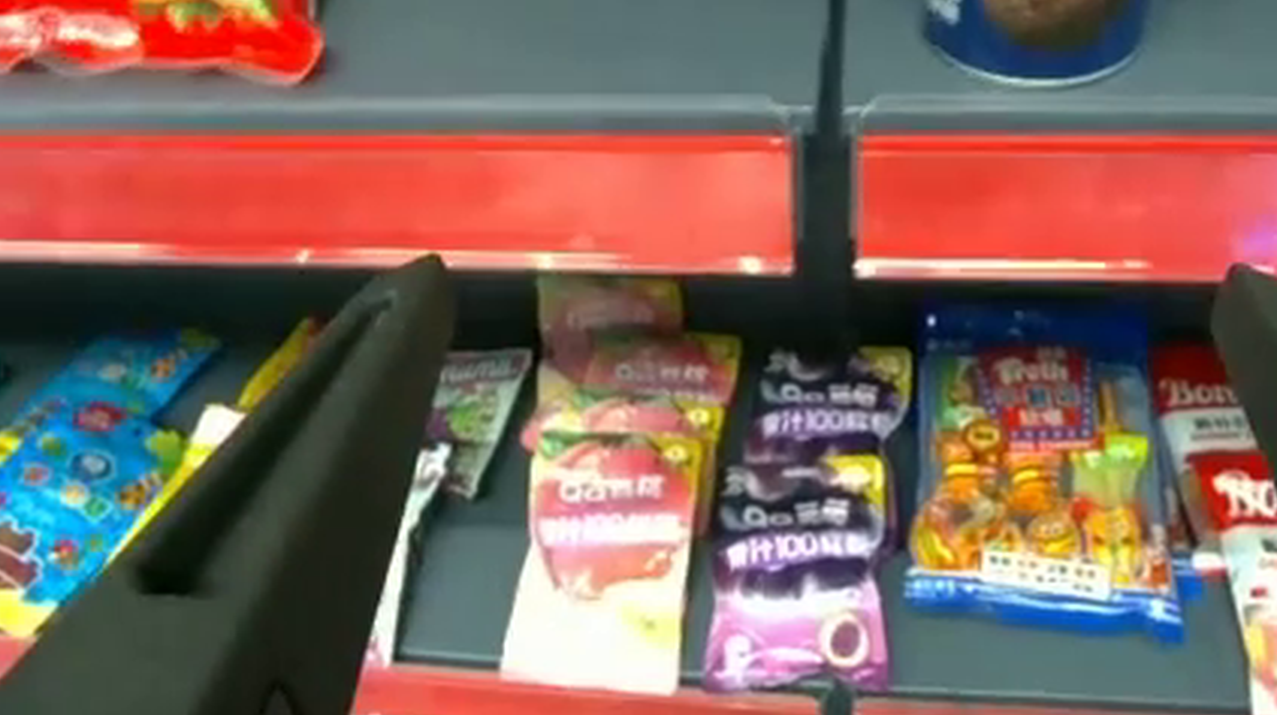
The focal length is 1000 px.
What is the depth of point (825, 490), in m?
0.660
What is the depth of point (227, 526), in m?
0.087
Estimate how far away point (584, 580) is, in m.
0.626
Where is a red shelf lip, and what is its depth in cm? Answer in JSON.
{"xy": [662, 203], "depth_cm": 28.9}
